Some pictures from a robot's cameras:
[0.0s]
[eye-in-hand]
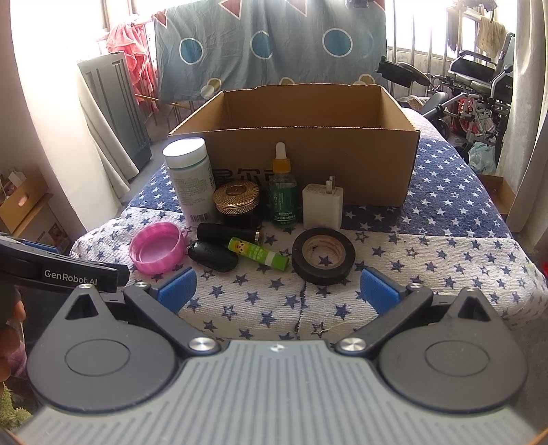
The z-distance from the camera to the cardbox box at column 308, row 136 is 277 millimeters.
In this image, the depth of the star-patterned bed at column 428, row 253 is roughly 263 millimeters.
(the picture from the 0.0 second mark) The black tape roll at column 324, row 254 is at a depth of 281 millimeters.
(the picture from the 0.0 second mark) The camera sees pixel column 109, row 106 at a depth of 1148 millimeters.
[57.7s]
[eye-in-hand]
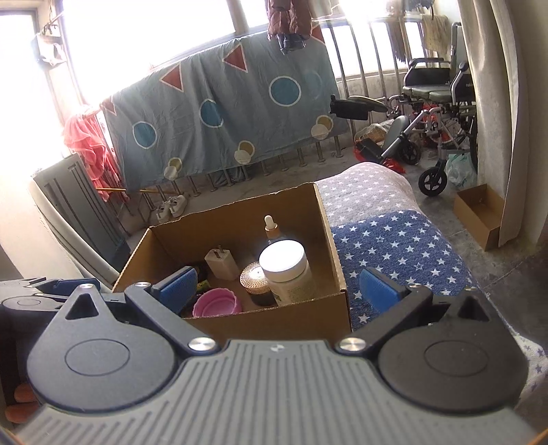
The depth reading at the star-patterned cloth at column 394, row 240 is 383 millimeters.
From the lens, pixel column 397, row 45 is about 1444 millimeters away.
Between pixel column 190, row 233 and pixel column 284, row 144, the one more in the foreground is pixel column 190, row 233.
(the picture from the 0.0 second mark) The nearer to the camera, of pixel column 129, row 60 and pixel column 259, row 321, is pixel column 259, row 321.
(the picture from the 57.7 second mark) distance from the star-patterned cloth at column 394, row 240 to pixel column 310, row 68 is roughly 1561 millimeters
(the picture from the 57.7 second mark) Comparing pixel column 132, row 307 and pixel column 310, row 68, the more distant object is pixel column 310, row 68.
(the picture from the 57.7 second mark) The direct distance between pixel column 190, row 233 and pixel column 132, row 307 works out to 370 millimeters.
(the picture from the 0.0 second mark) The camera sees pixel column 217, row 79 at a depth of 1801 millimeters.
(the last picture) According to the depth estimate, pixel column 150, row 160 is 1834 millimeters from the camera.
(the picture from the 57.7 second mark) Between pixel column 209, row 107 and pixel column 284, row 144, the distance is 615 millimeters.
